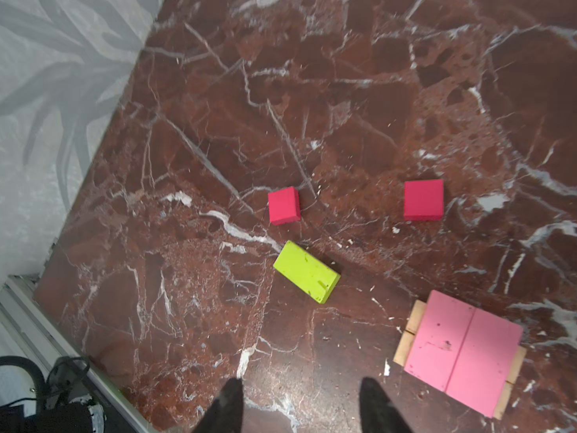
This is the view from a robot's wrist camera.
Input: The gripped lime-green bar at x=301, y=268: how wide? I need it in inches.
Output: 1.2 inches
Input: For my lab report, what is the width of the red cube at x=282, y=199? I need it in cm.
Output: 3.3 centimeters
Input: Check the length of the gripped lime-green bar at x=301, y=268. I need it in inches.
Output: 2.4 inches
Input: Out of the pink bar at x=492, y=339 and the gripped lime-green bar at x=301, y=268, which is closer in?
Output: the pink bar
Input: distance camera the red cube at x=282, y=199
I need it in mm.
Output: 278 millimeters
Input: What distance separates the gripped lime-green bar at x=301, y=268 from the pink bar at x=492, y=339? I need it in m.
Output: 0.155 meters
